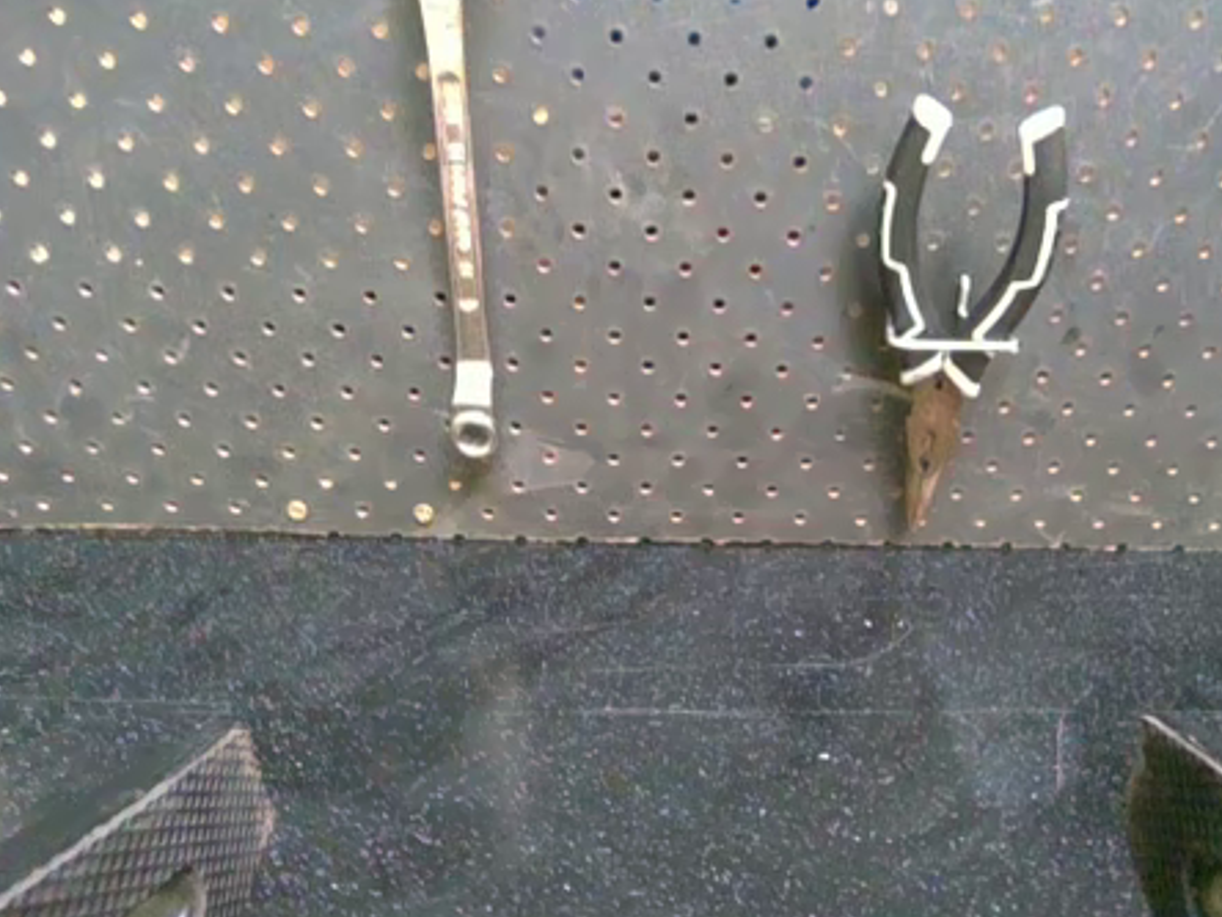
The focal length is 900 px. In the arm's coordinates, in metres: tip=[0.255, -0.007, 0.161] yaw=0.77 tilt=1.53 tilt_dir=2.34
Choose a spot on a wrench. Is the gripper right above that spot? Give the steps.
Wrench: pixel (449, 202)
Where the gripper would land: below the image
Gap right in the image ≈ -0.092 m
Gap up in the image ≈ 0.237 m
Image right, in the arm's axes = (cos(yaw), sin(yaw)) = (cos(0.77), sin(0.77)) = (0.718, 0.696)
Image up, in the arm's axes = (-sin(yaw), cos(yaw)) = (-0.696, 0.718)
Move = gap right × image right + gap up × image up = -0.092 × (0.718, 0.696) + 0.237 × (-0.696, 0.718) = (-0.231, 0.106) m
Goal = tip + move = (0.255, -0.007) + (-0.231, 0.106) = (0.024, 0.099) m
Distance to move = √((-0.231)² + 0.106²) = 0.254 m
Lined up (within 0.02 m)? 0.254 ≥ 0.02, so no
